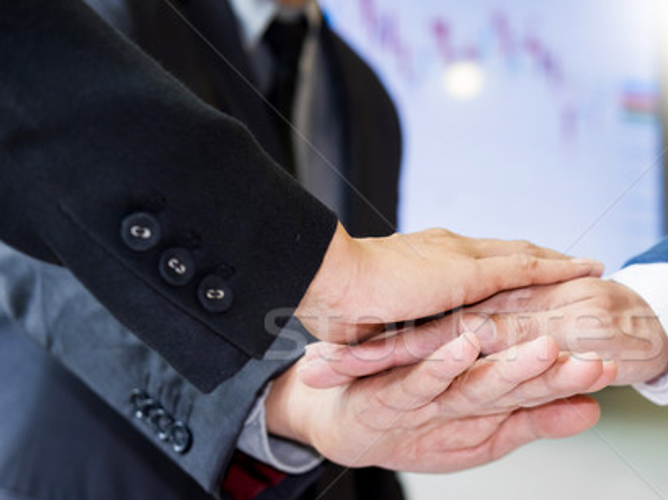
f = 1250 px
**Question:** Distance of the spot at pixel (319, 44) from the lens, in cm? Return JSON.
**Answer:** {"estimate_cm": 89.3}

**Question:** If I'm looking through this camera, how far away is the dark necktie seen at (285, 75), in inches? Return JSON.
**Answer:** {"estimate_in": 34.0}

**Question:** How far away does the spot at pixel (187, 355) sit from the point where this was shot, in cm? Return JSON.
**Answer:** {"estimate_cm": 55.9}

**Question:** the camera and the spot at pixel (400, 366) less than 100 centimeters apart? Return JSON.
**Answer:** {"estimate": true}

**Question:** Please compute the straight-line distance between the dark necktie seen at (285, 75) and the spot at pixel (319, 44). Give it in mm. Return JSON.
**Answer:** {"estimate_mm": 45}

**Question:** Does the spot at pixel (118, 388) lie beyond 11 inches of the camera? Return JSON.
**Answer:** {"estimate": true}

